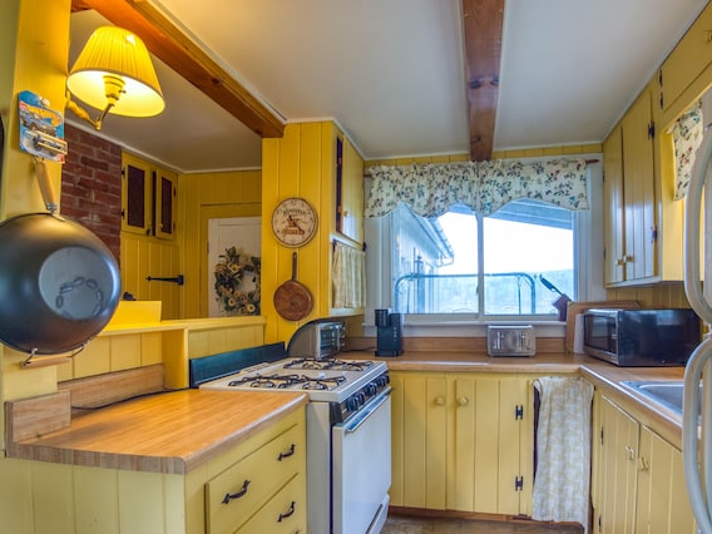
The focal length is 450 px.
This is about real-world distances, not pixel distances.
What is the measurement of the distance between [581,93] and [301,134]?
155 cm

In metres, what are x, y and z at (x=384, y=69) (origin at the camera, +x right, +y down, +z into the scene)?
(0.13, -0.91, 2.07)

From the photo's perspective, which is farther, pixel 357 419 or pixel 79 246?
pixel 357 419

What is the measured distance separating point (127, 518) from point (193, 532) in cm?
16

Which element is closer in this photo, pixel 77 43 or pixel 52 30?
pixel 52 30

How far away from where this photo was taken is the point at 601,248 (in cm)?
303

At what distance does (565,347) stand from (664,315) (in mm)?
814

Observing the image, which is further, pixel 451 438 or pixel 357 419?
pixel 451 438

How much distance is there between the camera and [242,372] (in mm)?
2186

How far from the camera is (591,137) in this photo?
2.96 metres

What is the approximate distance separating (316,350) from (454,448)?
0.96 metres

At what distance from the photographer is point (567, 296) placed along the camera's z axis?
3081mm

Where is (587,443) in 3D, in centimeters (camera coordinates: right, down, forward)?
(124, 94, 238)

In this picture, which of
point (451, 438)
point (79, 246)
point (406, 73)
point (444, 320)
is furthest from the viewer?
point (444, 320)

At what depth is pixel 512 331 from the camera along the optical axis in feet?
9.31

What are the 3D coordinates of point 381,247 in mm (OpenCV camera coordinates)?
(195, -147, 3384)

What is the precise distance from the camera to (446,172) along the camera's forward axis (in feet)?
10.5

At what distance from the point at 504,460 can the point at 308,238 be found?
1.67 m

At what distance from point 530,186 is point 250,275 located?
2.17m

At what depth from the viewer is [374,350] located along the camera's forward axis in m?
3.16

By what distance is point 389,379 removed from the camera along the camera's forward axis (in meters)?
2.60

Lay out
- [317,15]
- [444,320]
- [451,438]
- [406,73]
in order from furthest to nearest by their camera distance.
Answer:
1. [444,320]
2. [451,438]
3. [406,73]
4. [317,15]

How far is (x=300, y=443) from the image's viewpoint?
1685mm
